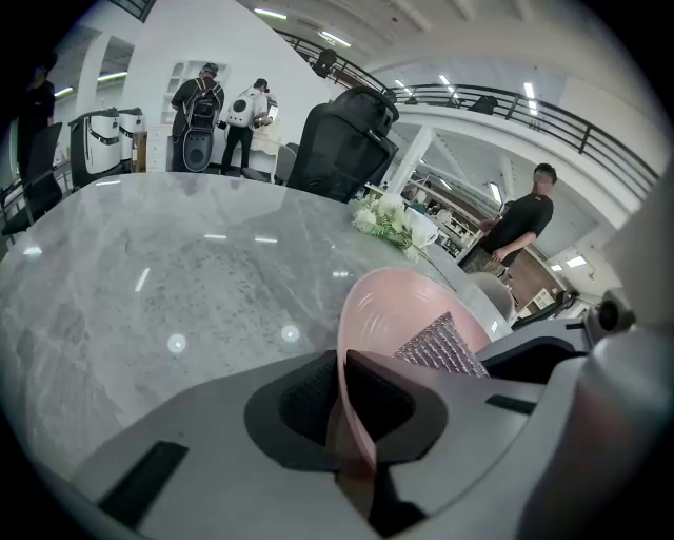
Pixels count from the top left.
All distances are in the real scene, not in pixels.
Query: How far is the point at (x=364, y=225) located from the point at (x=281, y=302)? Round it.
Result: Close to 9 inches.
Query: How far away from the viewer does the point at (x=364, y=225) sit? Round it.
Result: Roughly 12 inches.
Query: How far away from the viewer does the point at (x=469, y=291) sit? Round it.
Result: Its depth is about 16 inches.
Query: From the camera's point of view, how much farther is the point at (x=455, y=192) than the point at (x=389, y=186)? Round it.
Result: 25 inches.
